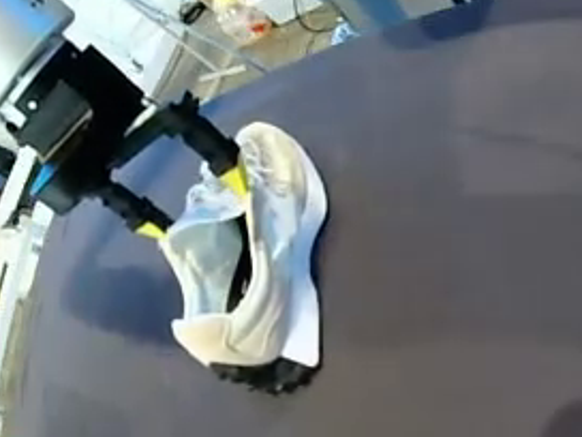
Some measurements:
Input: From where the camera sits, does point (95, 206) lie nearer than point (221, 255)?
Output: No
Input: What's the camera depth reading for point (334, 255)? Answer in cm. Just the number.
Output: 42.4
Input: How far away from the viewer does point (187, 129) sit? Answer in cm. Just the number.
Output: 32.1
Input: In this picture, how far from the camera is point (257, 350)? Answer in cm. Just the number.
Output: 34.9
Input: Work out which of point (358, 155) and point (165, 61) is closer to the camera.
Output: point (358, 155)
